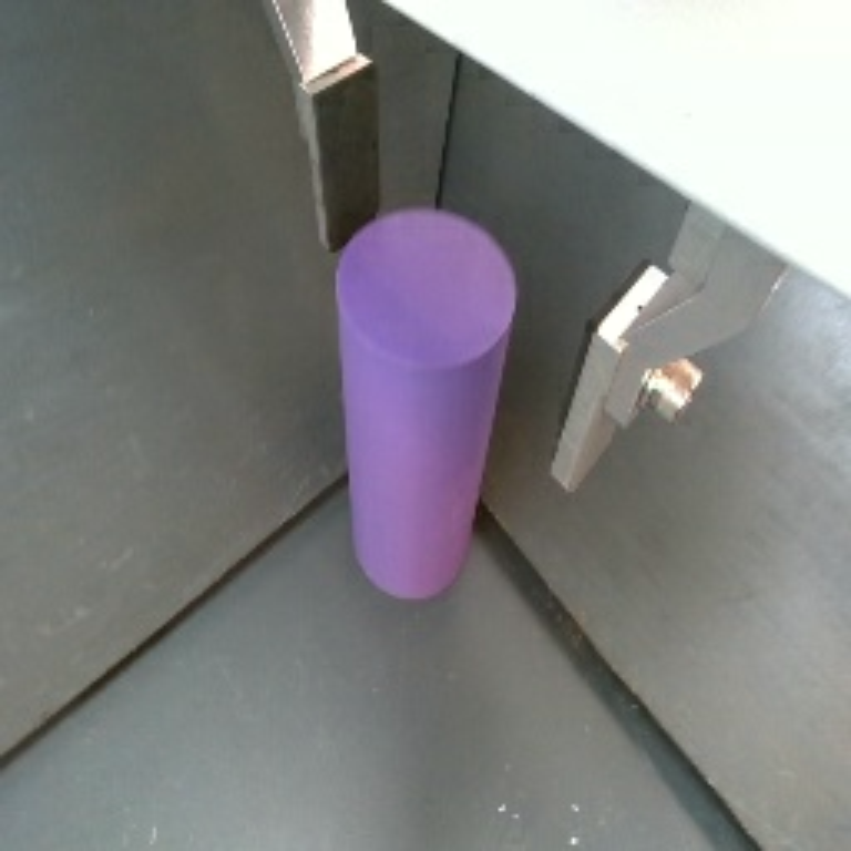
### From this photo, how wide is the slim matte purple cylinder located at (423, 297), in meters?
0.042 m.

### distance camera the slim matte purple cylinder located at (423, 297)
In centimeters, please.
14.0 cm.

